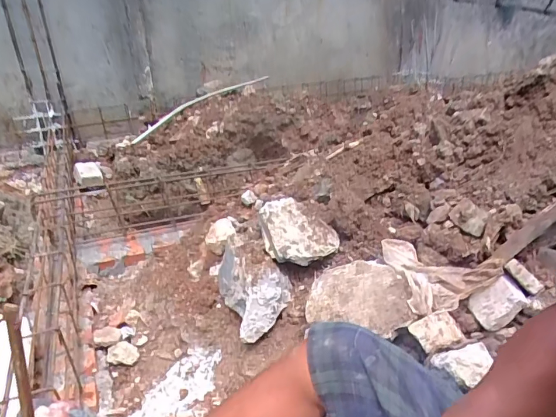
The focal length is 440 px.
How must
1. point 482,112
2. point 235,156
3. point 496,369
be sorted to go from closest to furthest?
1. point 496,369
2. point 482,112
3. point 235,156

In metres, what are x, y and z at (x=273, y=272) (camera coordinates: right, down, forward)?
(-0.009, 0.135, 0.919)

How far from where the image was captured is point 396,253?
846 mm

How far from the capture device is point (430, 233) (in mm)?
850

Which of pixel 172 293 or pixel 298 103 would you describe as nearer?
pixel 172 293

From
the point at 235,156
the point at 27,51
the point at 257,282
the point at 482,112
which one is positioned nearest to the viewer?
the point at 257,282

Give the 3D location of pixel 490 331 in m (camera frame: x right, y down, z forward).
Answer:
(0.372, 0.215, 0.762)

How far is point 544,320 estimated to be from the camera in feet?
1.36

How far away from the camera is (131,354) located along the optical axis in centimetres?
106.7

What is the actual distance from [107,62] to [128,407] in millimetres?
2024

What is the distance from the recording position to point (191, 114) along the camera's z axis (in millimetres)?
1862

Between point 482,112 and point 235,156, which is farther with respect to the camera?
point 235,156

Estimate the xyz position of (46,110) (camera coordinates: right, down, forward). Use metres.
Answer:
(-1.251, -0.532, 2.351)

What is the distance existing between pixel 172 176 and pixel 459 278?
43.04 inches

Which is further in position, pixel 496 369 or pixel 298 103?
pixel 298 103

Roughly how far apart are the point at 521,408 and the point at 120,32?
2602 millimetres

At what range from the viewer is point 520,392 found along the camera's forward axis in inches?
15.20

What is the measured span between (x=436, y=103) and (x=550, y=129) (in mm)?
1440

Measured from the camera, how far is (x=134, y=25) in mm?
2451

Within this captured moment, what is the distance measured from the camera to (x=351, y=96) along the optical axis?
274.7cm

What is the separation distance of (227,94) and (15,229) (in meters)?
1.00

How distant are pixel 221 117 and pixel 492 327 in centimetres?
135.8

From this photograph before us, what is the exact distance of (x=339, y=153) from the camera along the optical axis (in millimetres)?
1000
